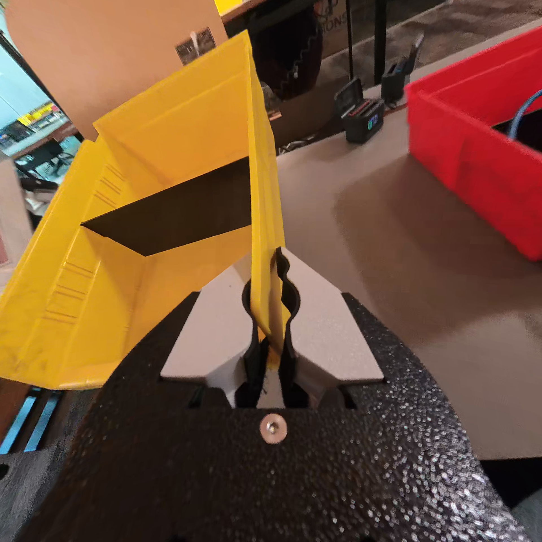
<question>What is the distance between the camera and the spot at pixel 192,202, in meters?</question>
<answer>0.212</answer>
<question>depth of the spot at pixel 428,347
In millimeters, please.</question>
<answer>225</answer>
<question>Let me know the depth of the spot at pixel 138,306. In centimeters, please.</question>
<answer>25.0</answer>
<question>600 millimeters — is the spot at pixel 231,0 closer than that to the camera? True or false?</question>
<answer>False.</answer>
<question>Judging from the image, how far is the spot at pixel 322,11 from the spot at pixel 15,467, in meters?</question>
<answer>4.824</answer>
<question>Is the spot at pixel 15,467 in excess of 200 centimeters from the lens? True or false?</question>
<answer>False.</answer>
